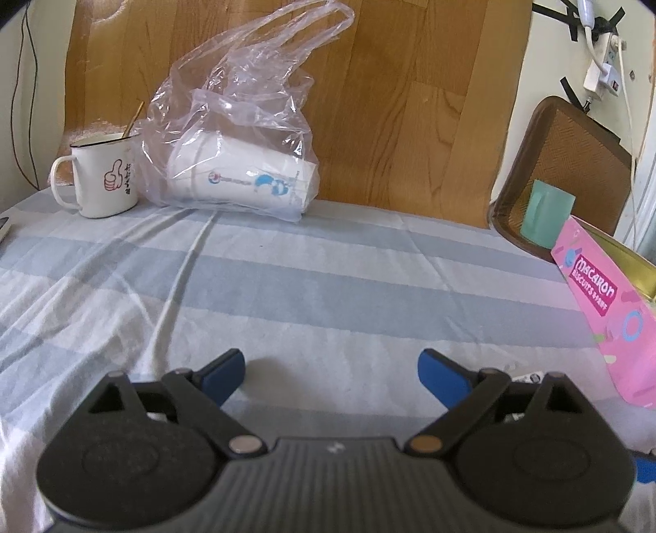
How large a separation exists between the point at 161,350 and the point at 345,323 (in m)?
0.118

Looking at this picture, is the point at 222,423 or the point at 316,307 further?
the point at 316,307

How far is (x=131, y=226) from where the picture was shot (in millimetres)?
258

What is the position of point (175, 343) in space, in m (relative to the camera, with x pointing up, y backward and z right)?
(-0.037, -0.161, -0.094)

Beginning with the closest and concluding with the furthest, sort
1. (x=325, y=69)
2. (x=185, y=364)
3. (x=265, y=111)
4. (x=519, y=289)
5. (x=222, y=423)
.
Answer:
(x=222, y=423) < (x=185, y=364) < (x=265, y=111) < (x=519, y=289) < (x=325, y=69)

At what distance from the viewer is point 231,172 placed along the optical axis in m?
0.287

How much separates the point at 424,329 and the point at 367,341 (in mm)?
47

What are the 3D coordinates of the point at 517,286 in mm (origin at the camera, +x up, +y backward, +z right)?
(-6, -293, 199)

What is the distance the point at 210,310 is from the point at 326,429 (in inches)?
4.25

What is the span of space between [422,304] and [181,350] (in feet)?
0.582

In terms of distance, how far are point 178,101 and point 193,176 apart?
0.332 ft

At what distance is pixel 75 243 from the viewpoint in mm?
217

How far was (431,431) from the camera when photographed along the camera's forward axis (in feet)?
0.210

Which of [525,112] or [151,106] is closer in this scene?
[151,106]

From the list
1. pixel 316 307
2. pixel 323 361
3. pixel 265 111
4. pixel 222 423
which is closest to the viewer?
pixel 222 423

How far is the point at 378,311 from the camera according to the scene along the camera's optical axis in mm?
219

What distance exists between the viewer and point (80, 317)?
153mm

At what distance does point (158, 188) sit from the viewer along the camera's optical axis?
280mm

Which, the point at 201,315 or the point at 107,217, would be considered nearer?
the point at 201,315

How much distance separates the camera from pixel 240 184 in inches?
11.59

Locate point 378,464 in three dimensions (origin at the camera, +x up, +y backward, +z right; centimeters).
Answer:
(-3.7, -5.4, 0.9)

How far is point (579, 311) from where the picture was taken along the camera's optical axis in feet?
0.905

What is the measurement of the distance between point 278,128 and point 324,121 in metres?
0.157
